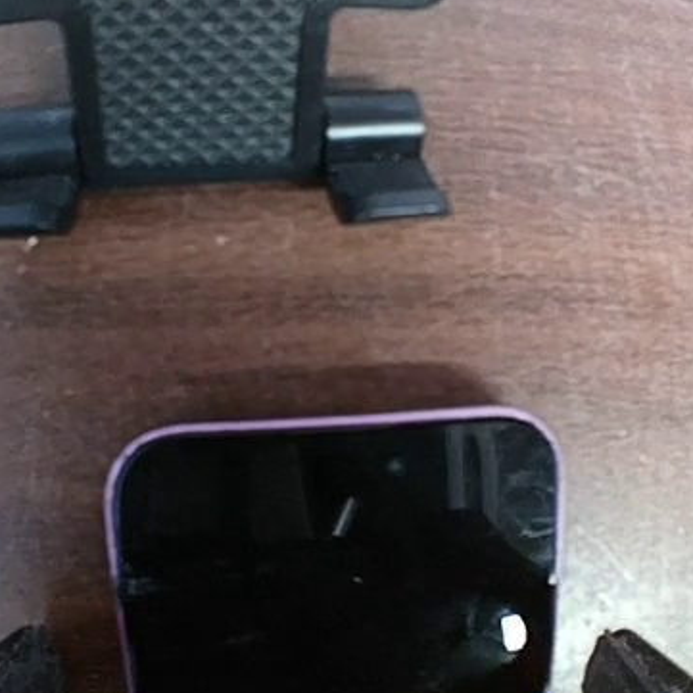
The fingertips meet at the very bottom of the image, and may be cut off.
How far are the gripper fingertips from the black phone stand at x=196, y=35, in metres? 0.096 m.
